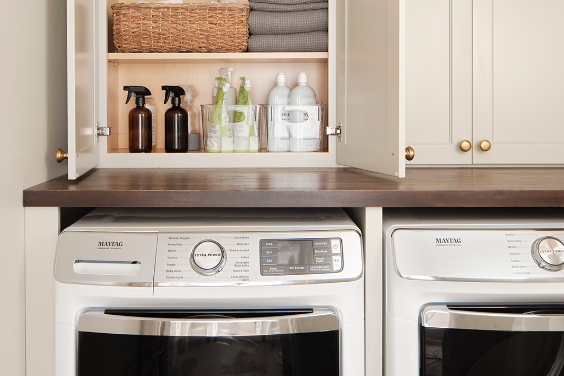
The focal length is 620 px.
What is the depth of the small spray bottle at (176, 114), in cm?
198.5
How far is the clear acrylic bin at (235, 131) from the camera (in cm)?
198.4
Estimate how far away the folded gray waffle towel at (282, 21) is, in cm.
197.0
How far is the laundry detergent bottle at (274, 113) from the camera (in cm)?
200.8
